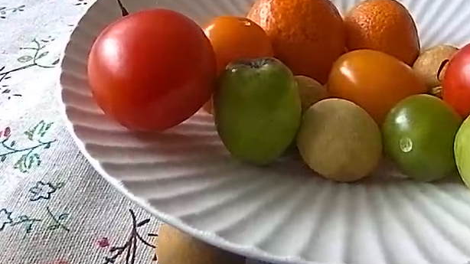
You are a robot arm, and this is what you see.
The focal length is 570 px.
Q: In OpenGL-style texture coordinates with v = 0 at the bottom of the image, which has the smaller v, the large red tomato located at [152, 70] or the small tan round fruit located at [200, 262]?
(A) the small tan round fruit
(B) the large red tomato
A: A
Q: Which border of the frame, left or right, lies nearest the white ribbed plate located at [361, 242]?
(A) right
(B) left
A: A
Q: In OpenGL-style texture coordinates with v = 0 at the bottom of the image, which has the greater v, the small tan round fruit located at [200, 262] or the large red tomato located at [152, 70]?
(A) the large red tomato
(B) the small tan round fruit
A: A
